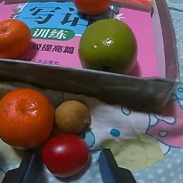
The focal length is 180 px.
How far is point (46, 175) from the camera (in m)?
0.118
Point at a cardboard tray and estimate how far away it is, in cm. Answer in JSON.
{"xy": [60, 78], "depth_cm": 11.6}
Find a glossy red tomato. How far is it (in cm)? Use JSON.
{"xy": [65, 155], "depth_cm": 10.7}
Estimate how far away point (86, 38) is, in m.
0.118
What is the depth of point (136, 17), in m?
0.178
